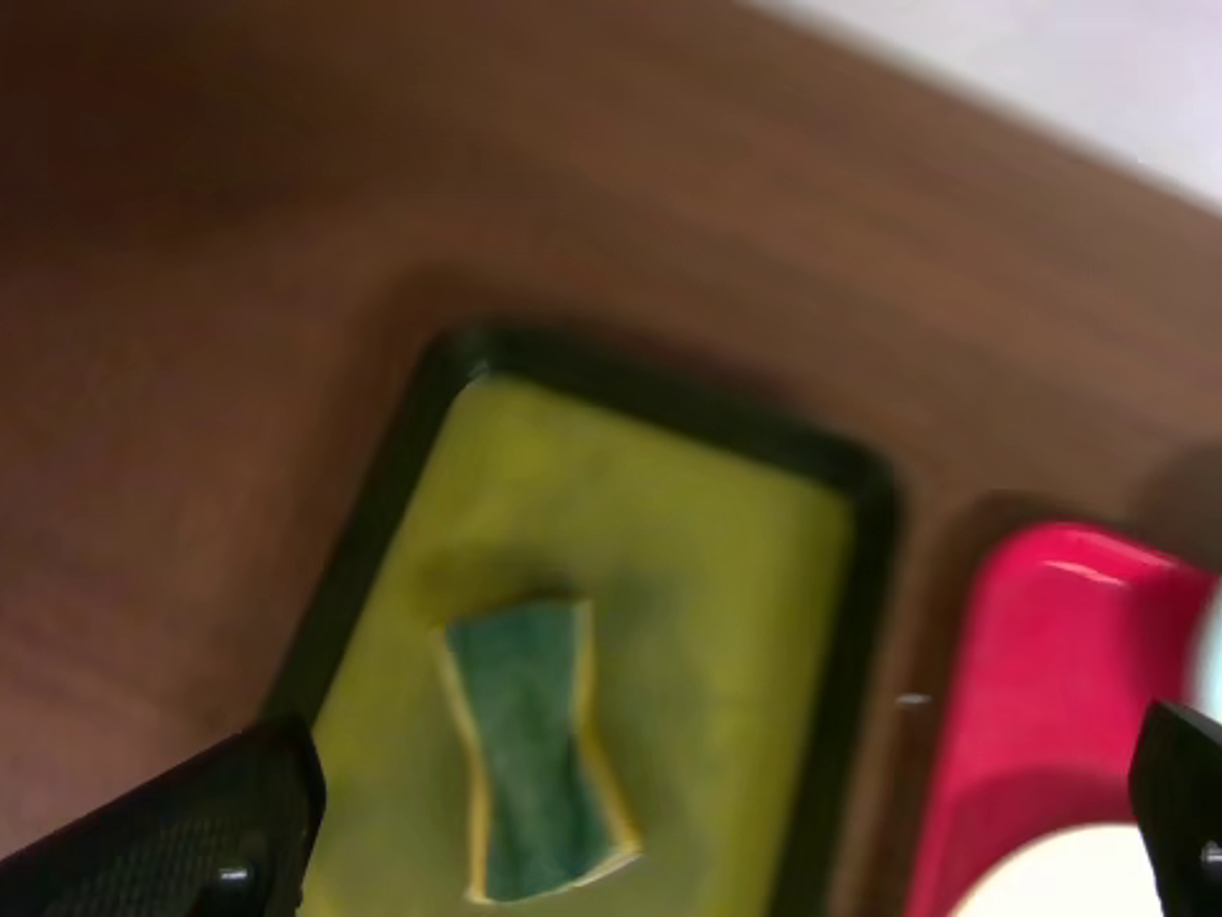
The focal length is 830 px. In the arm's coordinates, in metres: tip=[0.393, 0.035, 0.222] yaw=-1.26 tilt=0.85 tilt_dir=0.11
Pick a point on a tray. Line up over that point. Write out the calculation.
Tray: at (1090, 602)
Spot straight below the gripper: (601, 770)
Error right in the picture: about 0.212 m
Error up in the picture: about 0.073 m
Picture right, in the arm's axes = (cos(yaw), sin(yaw)) = (cos(-1.26), sin(-1.26)) = (0.306, -0.952)
Picture up, in the arm's axes = (-sin(yaw), cos(yaw)) = (0.952, 0.306)
Move = error right * picture right + error up * picture up = 0.212 * (0.306, -0.952) + 0.073 * (0.952, 0.306) = (0.134, -0.179) m
Target = tip + move = (0.393, 0.035) + (0.134, -0.179) = (0.527, -0.144) m
Length of the move = sqrt(0.134^2 + (-0.179)^2) = 0.224 m
Lined up already (within 0.02 m)? 0.224 >= 0.02, so no
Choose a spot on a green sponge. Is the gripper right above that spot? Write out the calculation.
Green sponge: at (553, 829)
Spot straight below the gripper: (601, 770)
Error right in the picture: about -0.015 m
Error up in the picture: about -0.017 m
Picture right, in the arm's axes = (cos(yaw), sin(yaw)) = (cos(-1.26), sin(-1.26)) = (0.306, -0.952)
Picture up, in the arm's axes = (-sin(yaw), cos(yaw)) = (0.952, 0.306)
Move = error right * picture right + error up * picture up = -0.015 * (0.306, -0.952) + (-0.017) * (0.952, 0.306) = (-0.021, 0.009) m
Target = tip + move = (0.393, 0.035) + (-0.021, 0.009) = (0.372, 0.044) m
Length of the move = sqrt((-0.021)^2 + 0.009^2) = 0.023 m
Lined up (within 0.02 m)? 0.023 >= 0.02, so no
